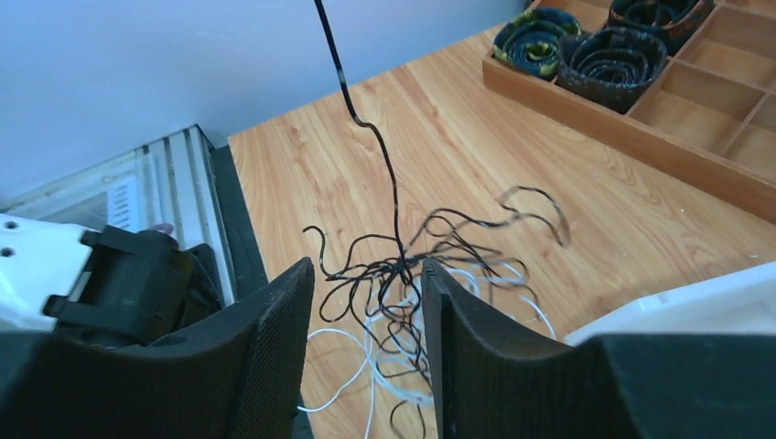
end effector to the wooden tray at (696, 128) axial - 25.1 cm
the wooden tray at (696, 128) lateral side - right
